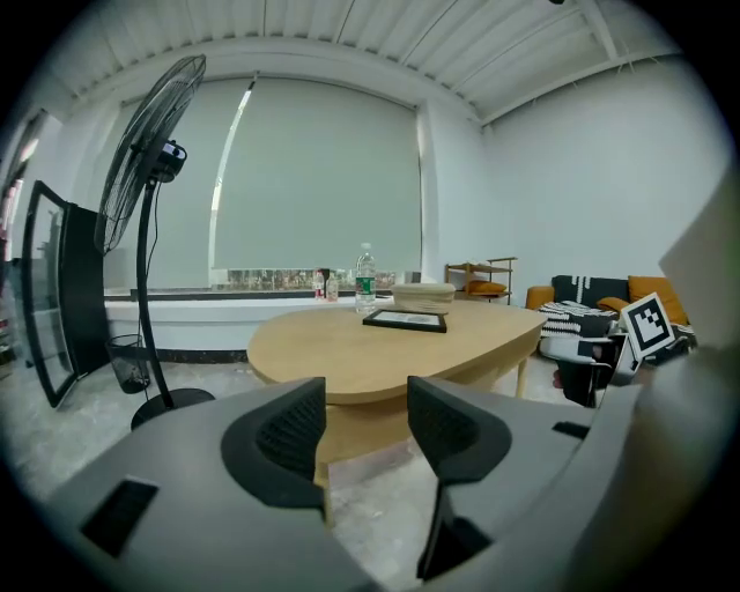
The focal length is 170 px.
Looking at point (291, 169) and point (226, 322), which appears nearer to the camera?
point (226, 322)

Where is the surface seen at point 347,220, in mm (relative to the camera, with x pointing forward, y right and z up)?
(1406, -180, 587)

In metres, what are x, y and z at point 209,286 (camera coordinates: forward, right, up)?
(1.068, -1.209, 0.032)

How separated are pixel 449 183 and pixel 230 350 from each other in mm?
2367

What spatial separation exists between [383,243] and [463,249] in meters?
0.843

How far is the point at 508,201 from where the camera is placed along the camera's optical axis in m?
1.750

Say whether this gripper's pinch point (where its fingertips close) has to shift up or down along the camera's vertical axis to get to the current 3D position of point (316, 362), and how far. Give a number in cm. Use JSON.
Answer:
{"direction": "down", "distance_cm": 5.5}

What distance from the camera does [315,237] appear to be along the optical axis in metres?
1.321

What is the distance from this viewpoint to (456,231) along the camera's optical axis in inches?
63.07

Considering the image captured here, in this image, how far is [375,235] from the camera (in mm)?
1515

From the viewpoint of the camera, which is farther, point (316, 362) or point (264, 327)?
point (264, 327)

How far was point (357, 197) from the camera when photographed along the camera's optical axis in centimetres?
142.2

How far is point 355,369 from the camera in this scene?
0.233 meters

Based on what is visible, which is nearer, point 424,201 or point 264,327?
point 264,327

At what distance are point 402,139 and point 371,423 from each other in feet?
7.508

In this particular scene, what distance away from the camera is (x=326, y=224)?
1.346 meters

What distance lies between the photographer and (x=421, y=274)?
1.762 m

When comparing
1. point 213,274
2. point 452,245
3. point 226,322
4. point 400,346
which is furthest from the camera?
point 452,245

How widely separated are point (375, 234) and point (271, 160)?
42.61 inches

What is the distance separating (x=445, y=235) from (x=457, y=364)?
62.05 inches

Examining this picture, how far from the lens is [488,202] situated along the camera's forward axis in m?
1.817

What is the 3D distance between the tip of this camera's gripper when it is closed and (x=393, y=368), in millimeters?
141

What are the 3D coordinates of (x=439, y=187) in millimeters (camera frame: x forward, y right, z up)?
(1493, 686, 993)

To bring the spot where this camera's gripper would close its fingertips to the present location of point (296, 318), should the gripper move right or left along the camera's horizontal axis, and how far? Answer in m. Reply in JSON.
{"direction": "left", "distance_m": 0.228}

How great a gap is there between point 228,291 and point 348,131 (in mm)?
1790

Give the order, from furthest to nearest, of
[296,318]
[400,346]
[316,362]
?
[296,318]
[400,346]
[316,362]

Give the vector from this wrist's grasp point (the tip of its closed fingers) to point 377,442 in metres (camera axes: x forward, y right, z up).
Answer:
(0.097, 0.004, -0.166)
